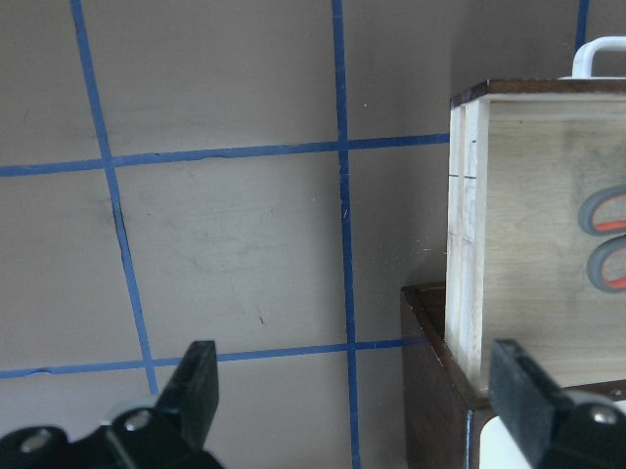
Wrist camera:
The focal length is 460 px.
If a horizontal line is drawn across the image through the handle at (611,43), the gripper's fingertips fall below it.
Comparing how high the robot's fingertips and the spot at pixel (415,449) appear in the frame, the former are higher.
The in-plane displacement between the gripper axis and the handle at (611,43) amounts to 191 mm to the right and 137 mm up.
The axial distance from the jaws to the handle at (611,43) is 201 mm.
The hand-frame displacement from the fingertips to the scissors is 219 mm to the right, 20 mm up and 237 mm forward.
